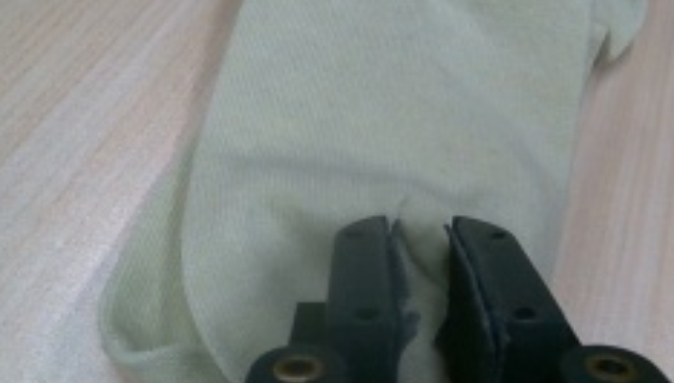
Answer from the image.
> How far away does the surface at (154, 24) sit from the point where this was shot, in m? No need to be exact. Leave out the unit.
0.14
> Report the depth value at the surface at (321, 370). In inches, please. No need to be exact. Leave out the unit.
3
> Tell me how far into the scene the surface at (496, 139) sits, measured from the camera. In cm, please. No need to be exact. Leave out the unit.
12
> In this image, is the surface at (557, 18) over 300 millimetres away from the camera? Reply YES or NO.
NO
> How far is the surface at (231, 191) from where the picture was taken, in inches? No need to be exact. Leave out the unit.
4
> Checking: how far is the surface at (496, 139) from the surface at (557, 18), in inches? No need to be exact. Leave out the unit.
2
